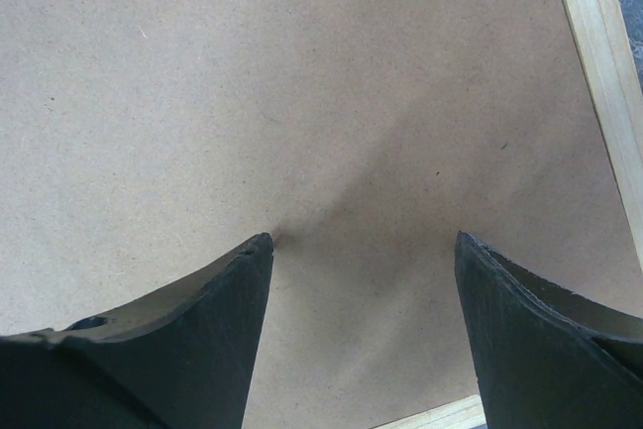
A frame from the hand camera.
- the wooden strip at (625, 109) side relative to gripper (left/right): right
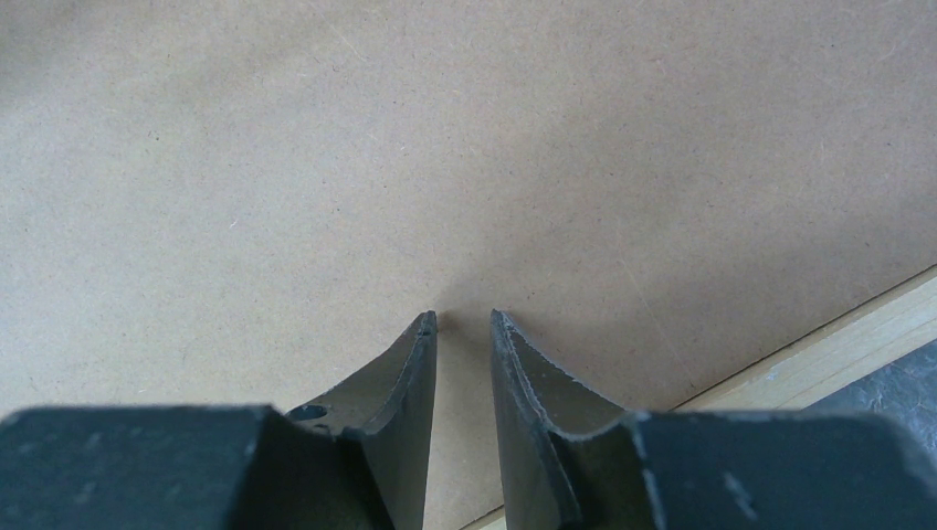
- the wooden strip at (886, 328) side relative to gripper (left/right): right
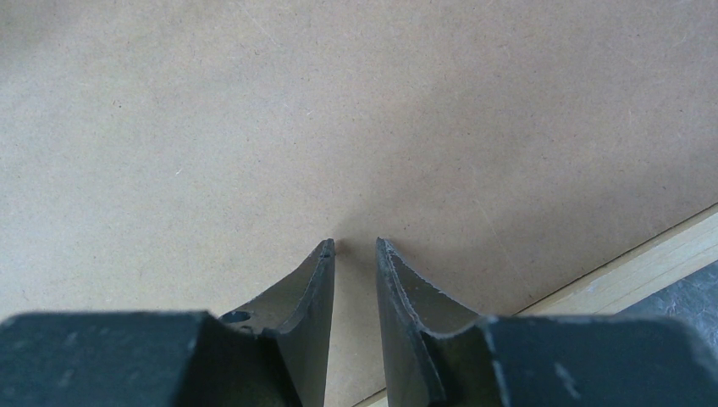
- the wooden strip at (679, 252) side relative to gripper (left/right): right
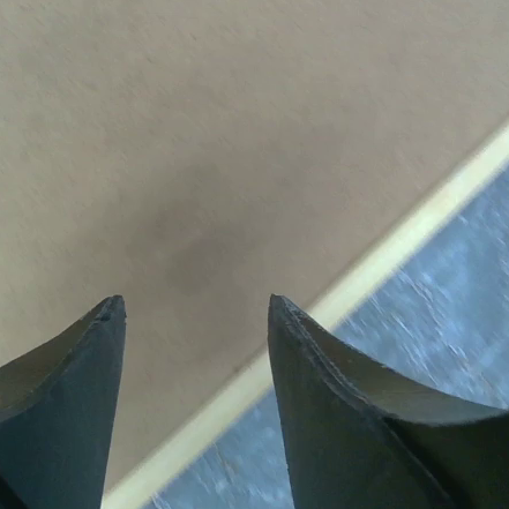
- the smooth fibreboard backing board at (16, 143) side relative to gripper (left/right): left
